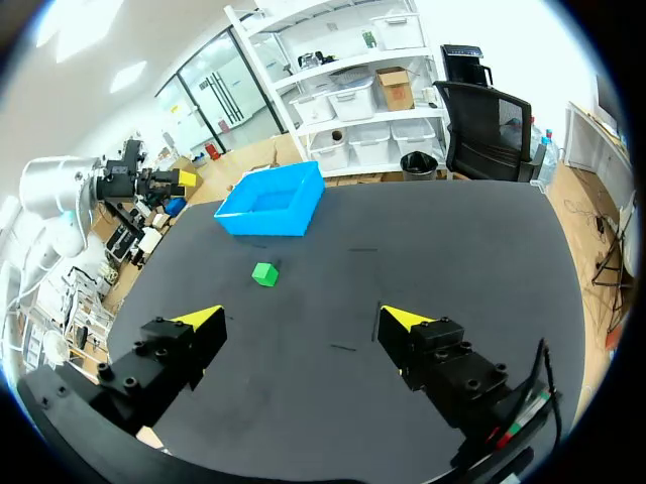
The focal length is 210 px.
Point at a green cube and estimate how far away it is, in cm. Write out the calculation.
Pixel: (265, 274)
Edges: (253, 270), (276, 278)
Apparent span = √((276 − 253)² + (278 − 270)²) = 24 px
Physical span ≈ 4.2 cm
Depth = focal length × physical span / apparent span = 210 × 4.2 / 24 = 36.8 cm
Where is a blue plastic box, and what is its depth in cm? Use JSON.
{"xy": [273, 202], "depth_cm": 54.3}
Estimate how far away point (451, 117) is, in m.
0.73
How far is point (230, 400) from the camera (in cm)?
23.4
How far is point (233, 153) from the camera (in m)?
3.67
